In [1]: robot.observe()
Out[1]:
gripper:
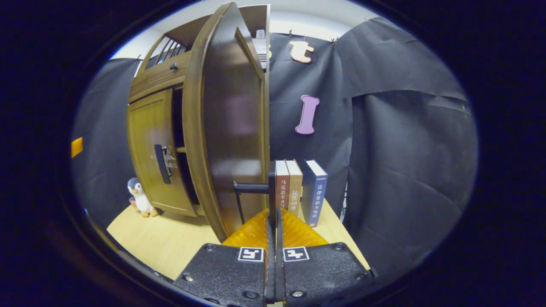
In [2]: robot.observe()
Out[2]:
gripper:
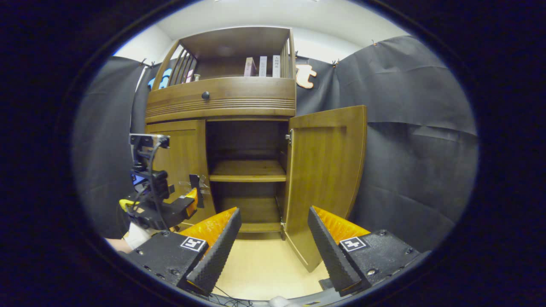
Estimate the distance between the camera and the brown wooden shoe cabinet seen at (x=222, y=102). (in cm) Its depth is about 37.1 centimeters.
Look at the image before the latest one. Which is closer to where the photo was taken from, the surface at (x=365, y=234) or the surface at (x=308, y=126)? It's the surface at (x=365, y=234).
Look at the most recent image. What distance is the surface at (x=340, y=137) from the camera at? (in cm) 19.5 centimeters or so.
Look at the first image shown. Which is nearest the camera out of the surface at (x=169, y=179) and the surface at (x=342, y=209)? The nearer one is the surface at (x=169, y=179).
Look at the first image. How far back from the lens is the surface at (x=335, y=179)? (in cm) 100.6 centimeters, roughly.
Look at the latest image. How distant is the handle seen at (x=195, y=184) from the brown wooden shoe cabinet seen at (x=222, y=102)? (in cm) Estimated: 30.6 centimeters.
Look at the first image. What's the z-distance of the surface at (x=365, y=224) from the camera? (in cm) Roughly 58.6 centimeters.
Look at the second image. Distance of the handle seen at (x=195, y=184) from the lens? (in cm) The camera is 38.0 centimeters from the handle seen at (x=195, y=184).
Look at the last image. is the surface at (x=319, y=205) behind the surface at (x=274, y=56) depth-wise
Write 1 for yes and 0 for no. 0
